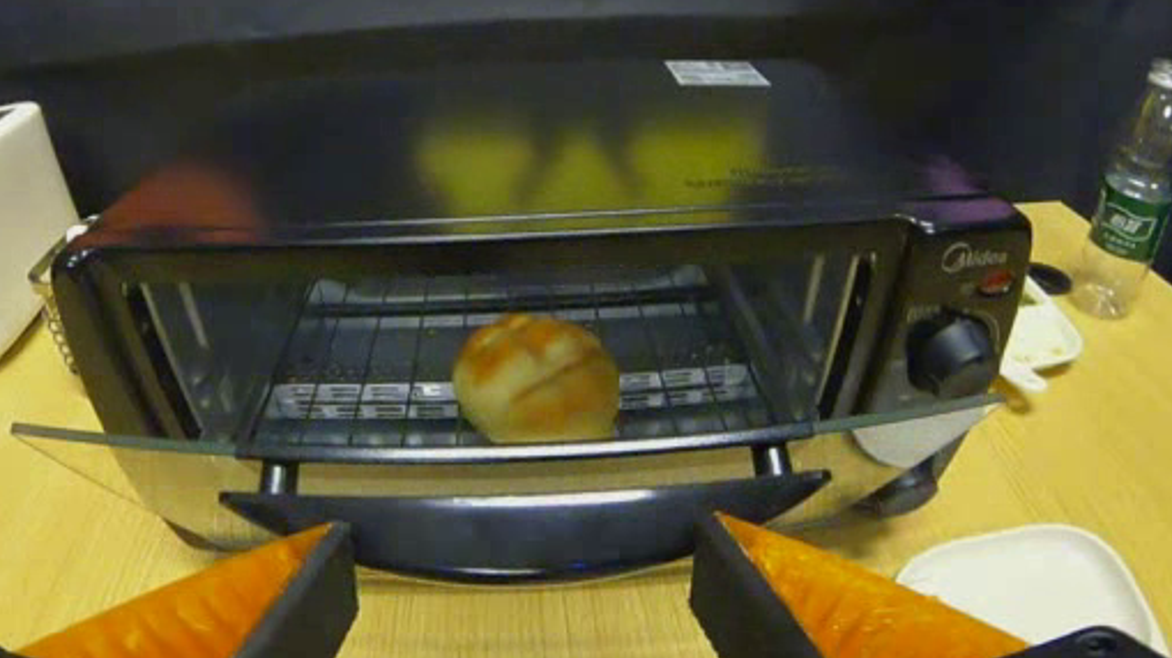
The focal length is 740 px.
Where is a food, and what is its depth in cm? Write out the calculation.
Pixel: (530, 366)
Endpoints: (452, 378), (618, 378)
Apparent size = 618 - 452 = 166 px
True size ≈ 6.6 cm
Depth = focal length * true size / apparent size = 740 * 6.6 / 166 = 29.4 cm
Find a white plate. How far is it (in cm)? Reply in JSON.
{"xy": [1041, 580], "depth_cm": 23.4}
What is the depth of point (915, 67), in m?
0.599
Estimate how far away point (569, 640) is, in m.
0.251
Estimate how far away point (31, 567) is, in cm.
26.0
